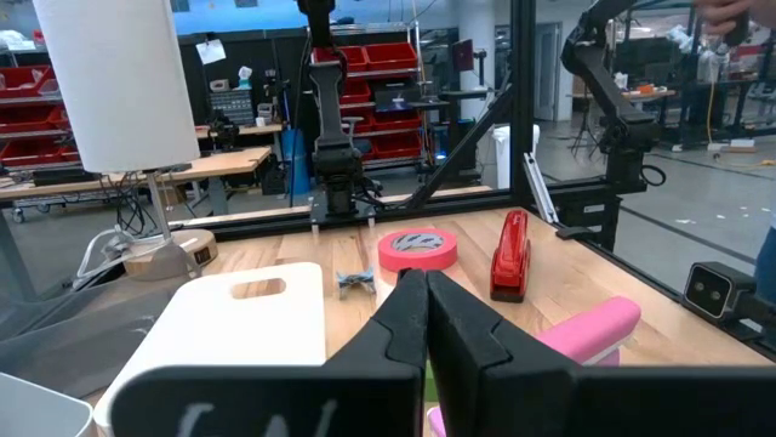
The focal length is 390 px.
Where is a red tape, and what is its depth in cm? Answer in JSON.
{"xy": [416, 248], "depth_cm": 58.2}
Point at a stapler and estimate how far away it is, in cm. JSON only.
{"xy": [513, 250], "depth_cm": 48.7}
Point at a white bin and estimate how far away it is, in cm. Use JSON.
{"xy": [41, 413], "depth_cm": 25.4}
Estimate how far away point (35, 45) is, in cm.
398.6
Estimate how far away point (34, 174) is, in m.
1.92
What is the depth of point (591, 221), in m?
0.81
